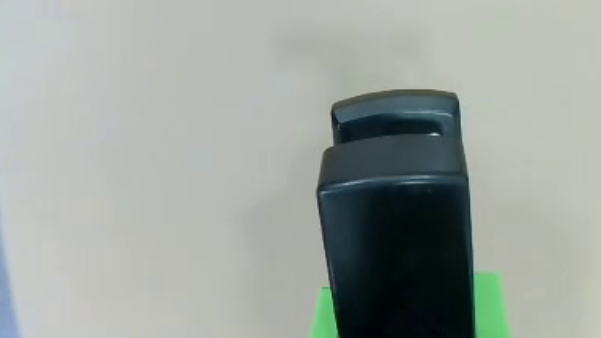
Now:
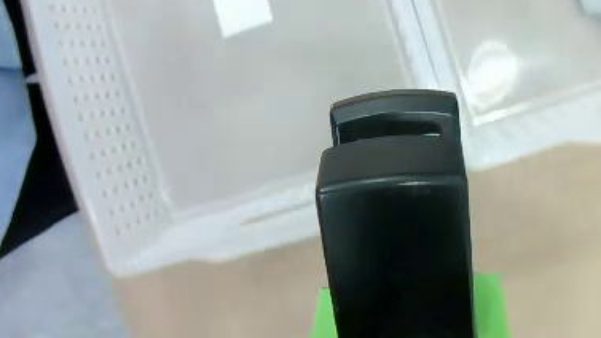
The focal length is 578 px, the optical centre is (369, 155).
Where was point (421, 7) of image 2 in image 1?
out of view
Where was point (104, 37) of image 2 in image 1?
out of view
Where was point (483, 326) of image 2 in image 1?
on the gripper
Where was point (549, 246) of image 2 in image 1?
out of view
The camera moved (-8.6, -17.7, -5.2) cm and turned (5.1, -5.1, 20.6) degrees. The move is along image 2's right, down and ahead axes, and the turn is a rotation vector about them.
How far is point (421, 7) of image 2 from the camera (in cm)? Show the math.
In image 1: out of view, so can't triangulate
Estimated depth ~ 31.1 cm
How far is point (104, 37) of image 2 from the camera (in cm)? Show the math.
In image 1: out of view, so can't triangulate
Estimated depth ~ 36.1 cm
